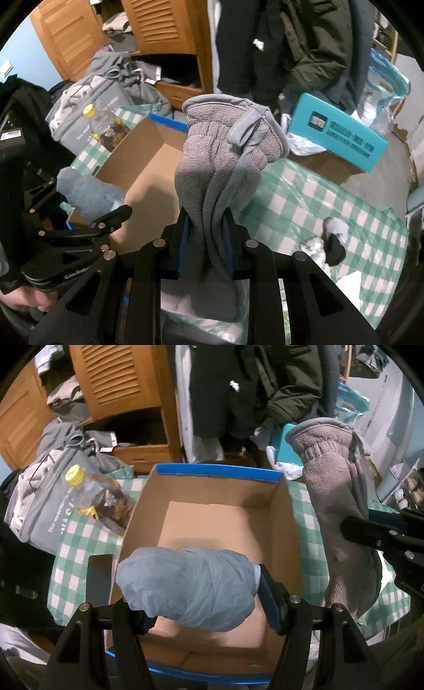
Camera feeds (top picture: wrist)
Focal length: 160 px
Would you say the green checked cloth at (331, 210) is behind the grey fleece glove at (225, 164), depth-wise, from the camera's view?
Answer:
Yes
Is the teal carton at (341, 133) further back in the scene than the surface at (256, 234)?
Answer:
Yes
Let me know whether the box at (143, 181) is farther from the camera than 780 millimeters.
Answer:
No
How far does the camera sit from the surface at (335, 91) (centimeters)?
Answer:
Approximately 31.6 centimeters
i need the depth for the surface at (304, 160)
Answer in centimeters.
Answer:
Approximately 52.4 centimeters
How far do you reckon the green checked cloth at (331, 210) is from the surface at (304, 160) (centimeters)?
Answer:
Approximately 28.8 centimeters
